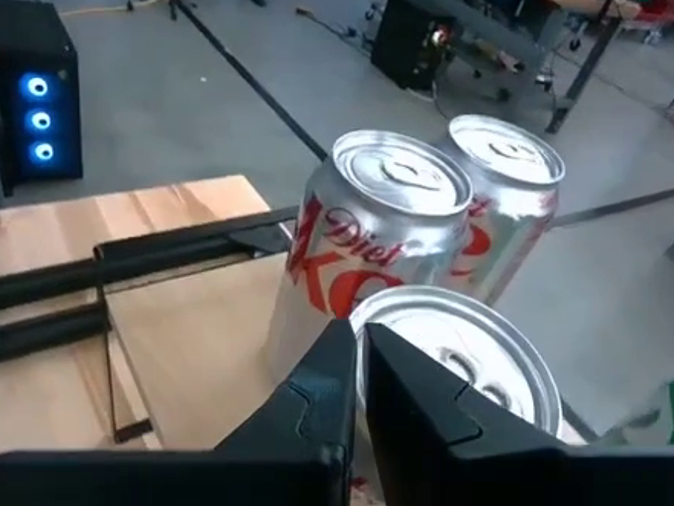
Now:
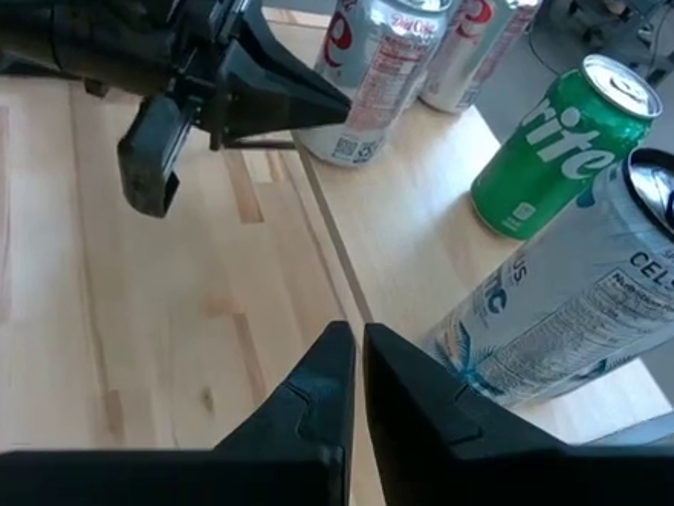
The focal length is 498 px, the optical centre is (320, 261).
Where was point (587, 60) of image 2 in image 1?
out of view
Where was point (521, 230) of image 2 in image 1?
out of view
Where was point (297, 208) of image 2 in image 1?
out of view
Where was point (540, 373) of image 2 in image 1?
out of view
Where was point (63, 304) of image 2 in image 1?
out of view
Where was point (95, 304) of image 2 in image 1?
out of view
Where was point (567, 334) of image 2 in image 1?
out of view
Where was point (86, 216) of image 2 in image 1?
out of view
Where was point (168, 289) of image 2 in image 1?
out of view
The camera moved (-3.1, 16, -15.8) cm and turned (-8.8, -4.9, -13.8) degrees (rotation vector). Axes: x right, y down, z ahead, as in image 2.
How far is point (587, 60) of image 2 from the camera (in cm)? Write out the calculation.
Same point in image 1: out of view, so can't triangulate
Estimated depth ≈ 29.9 cm
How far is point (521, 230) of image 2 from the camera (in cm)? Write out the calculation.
Same point in image 1: out of view, so can't triangulate
Estimated depth ≈ 35.4 cm
